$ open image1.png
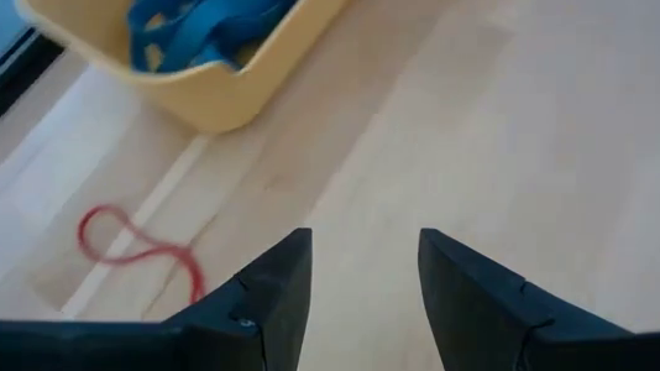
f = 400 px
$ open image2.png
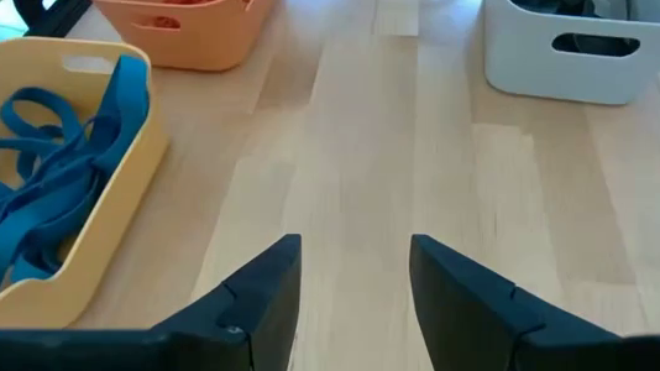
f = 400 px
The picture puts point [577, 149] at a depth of 318 mm.
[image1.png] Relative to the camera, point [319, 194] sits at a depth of 232 mm.
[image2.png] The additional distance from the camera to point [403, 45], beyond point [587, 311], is 150 mm.
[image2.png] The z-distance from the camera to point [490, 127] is 333 mm.
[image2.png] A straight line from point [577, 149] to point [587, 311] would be 132 mm long.
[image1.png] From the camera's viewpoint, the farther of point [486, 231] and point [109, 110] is point [109, 110].
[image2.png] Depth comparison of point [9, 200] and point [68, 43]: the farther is point [68, 43].
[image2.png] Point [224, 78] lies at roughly 381 mm from the camera.
